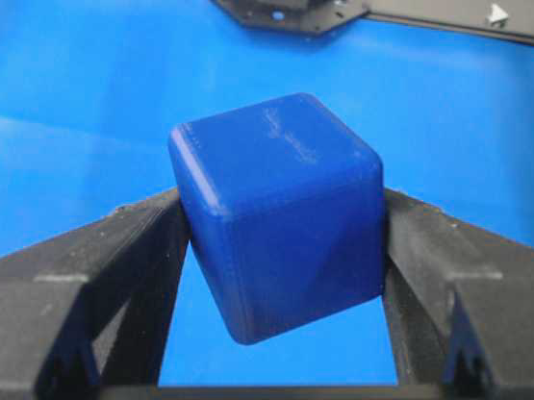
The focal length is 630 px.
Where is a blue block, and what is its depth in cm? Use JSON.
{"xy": [280, 212], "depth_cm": 12.0}
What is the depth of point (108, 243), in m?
0.11
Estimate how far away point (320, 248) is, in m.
0.13
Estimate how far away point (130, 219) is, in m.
0.12
